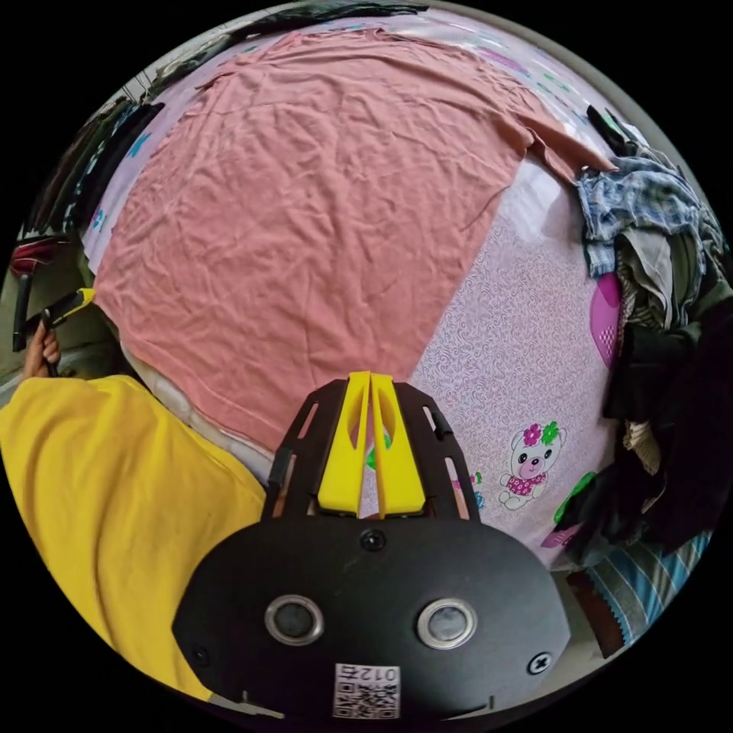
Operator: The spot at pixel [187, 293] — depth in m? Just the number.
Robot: 0.158
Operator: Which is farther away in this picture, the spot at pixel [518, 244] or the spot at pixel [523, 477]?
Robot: spot at pixel [523, 477]
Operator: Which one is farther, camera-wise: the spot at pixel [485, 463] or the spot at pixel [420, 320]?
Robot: spot at pixel [485, 463]
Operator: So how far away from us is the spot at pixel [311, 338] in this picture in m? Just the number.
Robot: 0.169
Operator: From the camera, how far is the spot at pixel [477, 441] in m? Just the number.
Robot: 0.192
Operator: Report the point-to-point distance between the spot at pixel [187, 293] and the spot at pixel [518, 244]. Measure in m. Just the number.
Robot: 0.322
